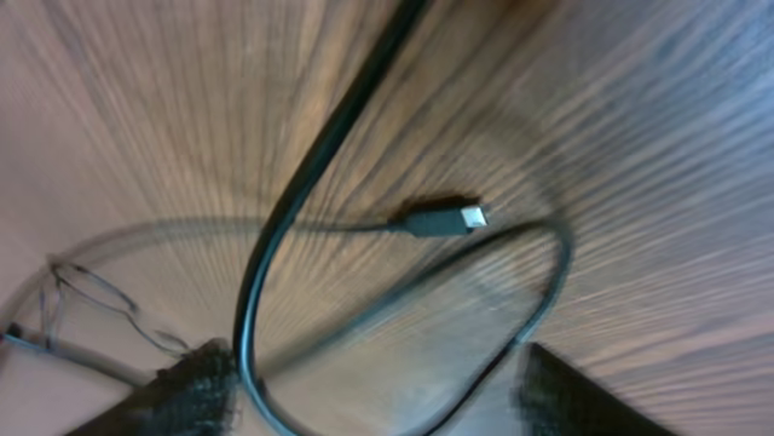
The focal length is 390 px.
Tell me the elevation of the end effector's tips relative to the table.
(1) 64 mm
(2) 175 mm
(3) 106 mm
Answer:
1
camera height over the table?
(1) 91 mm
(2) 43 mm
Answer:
1
